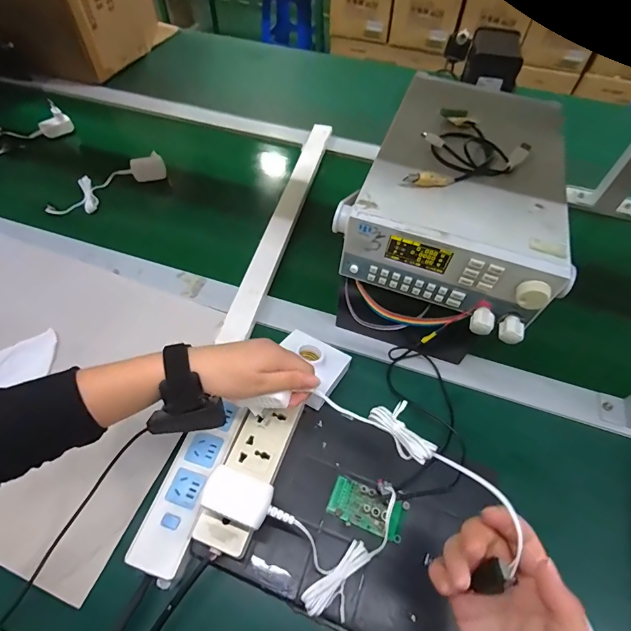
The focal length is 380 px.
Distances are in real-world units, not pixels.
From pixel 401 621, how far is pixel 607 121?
53.32 inches

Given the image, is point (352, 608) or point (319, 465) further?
point (319, 465)

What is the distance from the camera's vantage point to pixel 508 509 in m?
0.258

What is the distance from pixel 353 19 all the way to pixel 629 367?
6.698 ft

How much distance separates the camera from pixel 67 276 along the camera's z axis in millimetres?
595

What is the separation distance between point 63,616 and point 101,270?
44.5 cm

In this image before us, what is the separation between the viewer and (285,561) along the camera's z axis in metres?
0.376

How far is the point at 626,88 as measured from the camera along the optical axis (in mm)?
1703

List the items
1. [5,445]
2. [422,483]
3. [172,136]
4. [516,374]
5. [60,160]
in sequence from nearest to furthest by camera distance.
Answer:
[5,445]
[422,483]
[516,374]
[60,160]
[172,136]

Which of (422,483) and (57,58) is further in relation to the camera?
(57,58)

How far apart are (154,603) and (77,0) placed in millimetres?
1103

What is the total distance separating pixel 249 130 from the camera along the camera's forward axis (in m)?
0.806

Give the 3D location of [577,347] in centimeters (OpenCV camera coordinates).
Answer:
(44.9, 5.6, 65.7)

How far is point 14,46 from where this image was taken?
2.935 feet

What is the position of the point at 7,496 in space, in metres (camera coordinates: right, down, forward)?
(-0.336, 0.197, 0.418)

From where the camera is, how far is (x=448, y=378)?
0.514 m

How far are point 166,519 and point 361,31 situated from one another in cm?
226.7

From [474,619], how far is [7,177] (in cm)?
106.1

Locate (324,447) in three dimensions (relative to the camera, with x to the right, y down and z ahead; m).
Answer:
(0.010, 0.151, 0.439)

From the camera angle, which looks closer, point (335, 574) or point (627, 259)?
point (335, 574)

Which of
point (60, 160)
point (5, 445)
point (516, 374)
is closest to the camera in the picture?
point (5, 445)

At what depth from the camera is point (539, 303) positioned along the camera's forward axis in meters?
0.372

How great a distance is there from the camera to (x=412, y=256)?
39.8cm
